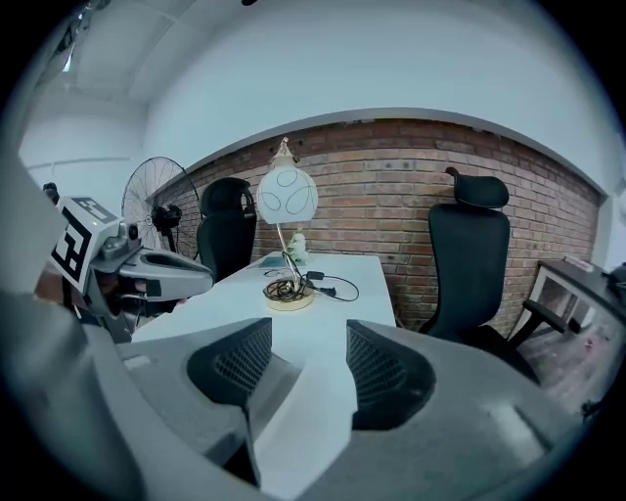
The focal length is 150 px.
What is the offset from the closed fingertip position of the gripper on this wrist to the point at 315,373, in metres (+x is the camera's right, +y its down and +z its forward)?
(0.012, 0.146, 0.089)

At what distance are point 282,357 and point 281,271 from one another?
1.253 ft

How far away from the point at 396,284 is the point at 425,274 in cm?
16.7

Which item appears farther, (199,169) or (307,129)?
(199,169)

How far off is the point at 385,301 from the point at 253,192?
0.930 meters

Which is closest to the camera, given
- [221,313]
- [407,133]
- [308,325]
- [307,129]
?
[308,325]

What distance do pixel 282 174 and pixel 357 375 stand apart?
288mm

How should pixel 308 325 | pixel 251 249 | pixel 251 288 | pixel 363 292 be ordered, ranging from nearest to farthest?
pixel 308 325
pixel 363 292
pixel 251 288
pixel 251 249

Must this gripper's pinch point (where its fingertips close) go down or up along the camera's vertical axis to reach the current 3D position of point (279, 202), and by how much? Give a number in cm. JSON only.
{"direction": "up", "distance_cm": 13.4}

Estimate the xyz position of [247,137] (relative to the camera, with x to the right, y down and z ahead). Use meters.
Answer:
(-0.351, -0.606, 0.664)

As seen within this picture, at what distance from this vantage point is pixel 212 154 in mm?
776

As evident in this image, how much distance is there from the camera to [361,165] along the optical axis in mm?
649

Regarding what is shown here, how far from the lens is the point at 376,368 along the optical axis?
6.3 centimetres

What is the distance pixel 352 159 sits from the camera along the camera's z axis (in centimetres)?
65.3

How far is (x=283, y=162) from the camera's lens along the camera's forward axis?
0.274 m

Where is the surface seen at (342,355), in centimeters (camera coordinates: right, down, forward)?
(5.4, 18.8, 22.4)

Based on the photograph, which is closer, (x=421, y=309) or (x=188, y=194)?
(x=421, y=309)

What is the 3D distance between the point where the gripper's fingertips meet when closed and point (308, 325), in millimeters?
230

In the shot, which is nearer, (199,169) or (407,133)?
(407,133)

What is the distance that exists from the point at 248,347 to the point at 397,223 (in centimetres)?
76.7

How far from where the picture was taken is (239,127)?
0.657 m

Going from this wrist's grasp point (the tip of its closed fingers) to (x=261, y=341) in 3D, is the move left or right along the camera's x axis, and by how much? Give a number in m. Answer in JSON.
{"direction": "left", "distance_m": 0.024}

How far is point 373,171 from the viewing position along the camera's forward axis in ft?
2.096

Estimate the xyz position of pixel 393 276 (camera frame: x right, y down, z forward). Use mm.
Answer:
(436, 151, 730)

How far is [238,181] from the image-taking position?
22.36 inches

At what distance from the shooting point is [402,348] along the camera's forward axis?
0.175ft

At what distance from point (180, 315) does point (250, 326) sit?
428 mm
